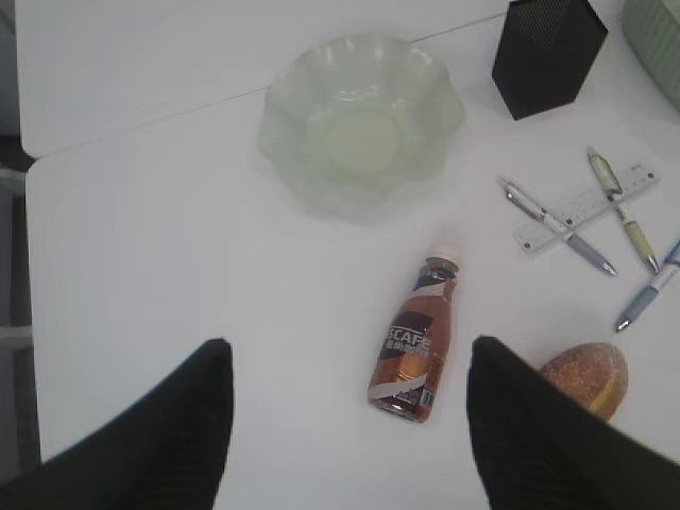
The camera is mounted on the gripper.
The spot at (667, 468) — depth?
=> 2.8 inches.
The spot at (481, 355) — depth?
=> 4.3 inches.
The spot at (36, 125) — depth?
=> 26.3 inches.
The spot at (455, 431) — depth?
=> 18.9 inches.
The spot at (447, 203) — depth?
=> 22.2 inches.
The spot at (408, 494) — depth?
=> 18.3 inches.
